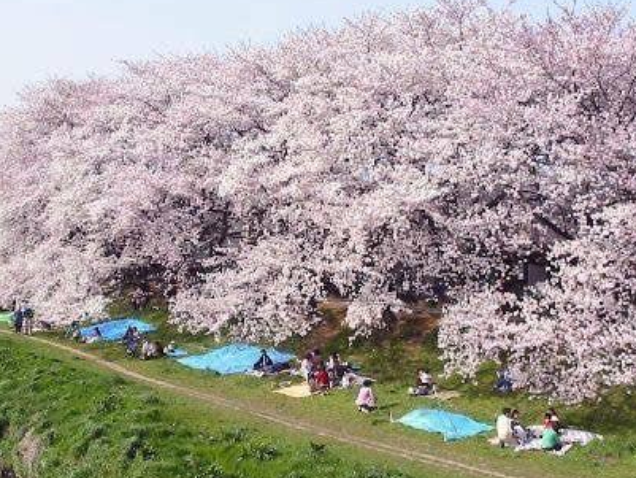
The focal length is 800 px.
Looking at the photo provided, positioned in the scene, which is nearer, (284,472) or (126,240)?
(284,472)

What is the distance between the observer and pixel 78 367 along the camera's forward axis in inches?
1549

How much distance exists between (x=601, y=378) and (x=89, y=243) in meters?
31.9

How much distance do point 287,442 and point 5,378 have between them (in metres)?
16.3

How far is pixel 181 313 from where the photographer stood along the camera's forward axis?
1791 inches

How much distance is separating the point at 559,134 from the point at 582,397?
398 inches

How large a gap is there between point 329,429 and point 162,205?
71.3 feet

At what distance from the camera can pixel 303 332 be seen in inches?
1557

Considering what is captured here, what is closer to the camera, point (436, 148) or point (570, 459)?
point (570, 459)

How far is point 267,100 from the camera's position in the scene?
45508mm

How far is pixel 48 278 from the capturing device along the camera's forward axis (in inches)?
1944

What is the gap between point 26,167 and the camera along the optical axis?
204ft

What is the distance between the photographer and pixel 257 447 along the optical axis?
25117 millimetres

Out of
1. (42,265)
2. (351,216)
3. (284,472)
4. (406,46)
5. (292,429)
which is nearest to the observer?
(284,472)

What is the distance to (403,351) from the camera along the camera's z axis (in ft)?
127

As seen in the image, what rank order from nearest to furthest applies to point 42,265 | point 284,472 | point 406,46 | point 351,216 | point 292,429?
point 284,472
point 292,429
point 351,216
point 406,46
point 42,265

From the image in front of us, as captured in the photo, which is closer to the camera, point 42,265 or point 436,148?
point 436,148

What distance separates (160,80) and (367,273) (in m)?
24.6

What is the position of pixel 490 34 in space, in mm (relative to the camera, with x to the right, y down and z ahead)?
(7940, -9426, 37450)

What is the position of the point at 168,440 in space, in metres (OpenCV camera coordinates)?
(-5.03, 6.79, 26.50)

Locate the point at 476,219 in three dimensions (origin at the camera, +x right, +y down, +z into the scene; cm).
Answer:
(640, -77, 3269)

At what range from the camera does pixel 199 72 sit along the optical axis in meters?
53.6

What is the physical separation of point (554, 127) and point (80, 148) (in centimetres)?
3406
